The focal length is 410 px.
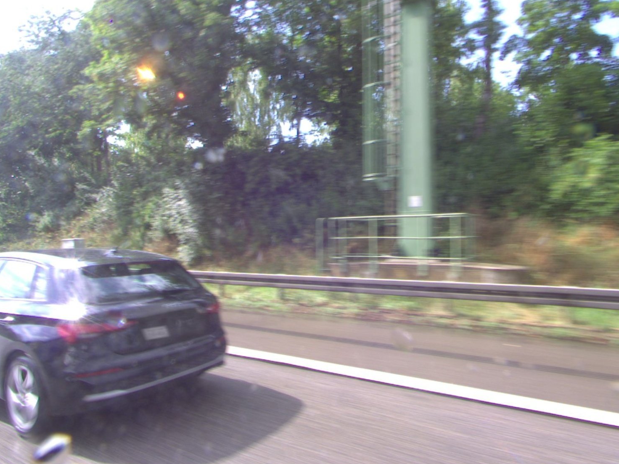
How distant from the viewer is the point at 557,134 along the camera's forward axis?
38.7 ft

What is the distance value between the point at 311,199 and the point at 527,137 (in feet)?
24.4

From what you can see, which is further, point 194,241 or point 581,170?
point 194,241

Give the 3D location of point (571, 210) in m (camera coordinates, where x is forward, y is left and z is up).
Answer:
(10.75, -6.88, 0.55)

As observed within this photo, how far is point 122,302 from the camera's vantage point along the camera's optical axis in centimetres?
327

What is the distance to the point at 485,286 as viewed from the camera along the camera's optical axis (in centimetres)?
709

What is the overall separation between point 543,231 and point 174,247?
542 inches

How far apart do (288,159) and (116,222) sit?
987 centimetres

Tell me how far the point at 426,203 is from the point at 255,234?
7314mm

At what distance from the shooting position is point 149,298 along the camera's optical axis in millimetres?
3426

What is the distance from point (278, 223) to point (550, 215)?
869 centimetres

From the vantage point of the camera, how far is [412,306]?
830cm

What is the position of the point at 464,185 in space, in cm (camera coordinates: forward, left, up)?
(1255, -472, 138)

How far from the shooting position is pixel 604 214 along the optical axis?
982cm

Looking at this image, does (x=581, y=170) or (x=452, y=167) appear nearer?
(x=581, y=170)

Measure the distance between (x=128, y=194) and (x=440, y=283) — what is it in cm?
1803

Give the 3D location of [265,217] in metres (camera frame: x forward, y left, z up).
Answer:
(15.62, 1.65, 0.54)

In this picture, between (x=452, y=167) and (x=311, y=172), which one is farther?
(x=311, y=172)

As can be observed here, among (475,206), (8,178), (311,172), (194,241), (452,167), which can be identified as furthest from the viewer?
(8,178)

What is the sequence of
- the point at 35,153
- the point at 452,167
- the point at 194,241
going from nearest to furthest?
the point at 452,167 < the point at 194,241 < the point at 35,153

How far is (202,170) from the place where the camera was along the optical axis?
16919mm

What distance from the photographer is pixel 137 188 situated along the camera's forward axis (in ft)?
78.6

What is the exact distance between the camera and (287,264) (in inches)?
534
